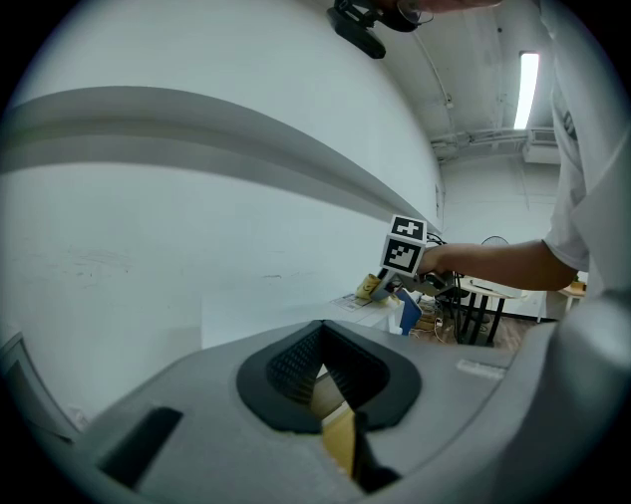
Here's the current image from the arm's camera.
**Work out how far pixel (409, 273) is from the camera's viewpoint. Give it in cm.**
That's 23.1cm.

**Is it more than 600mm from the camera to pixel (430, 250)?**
no

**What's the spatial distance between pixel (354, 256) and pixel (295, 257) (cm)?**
roughly 40.5cm

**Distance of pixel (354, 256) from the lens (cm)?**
It's 88.6cm away.

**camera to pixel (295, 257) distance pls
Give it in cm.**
Pixel (295, 257) sits about 63.5cm away.

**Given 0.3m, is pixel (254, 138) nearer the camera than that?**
no

